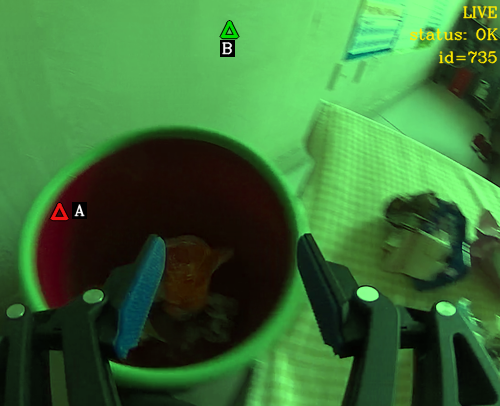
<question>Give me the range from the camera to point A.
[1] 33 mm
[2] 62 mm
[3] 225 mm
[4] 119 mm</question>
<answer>3</answer>
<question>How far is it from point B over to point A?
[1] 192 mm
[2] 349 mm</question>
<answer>2</answer>
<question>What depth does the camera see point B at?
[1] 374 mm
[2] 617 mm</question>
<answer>1</answer>
